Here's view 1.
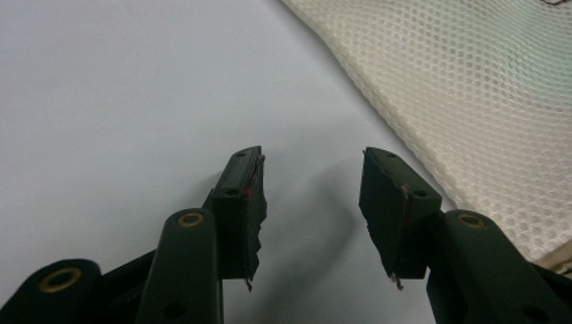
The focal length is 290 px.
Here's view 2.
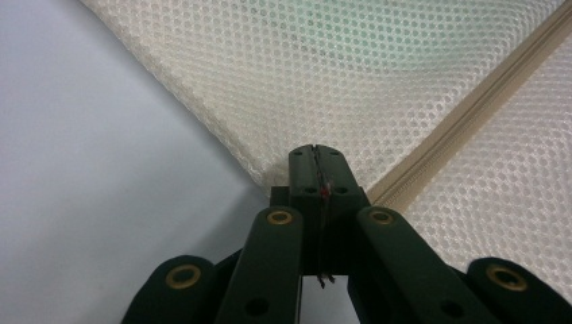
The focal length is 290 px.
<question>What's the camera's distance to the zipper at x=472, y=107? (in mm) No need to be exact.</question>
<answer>135 millimetres</answer>
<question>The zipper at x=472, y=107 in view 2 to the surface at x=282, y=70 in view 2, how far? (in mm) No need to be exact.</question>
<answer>89 millimetres</answer>
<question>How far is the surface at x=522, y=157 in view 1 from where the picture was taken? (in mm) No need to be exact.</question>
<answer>126 millimetres</answer>
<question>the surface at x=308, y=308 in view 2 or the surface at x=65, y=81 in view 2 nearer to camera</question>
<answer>the surface at x=308, y=308 in view 2</answer>
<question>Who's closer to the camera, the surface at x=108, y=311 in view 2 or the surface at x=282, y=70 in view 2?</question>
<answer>the surface at x=108, y=311 in view 2</answer>
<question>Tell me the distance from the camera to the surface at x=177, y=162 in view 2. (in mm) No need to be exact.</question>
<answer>112 millimetres</answer>
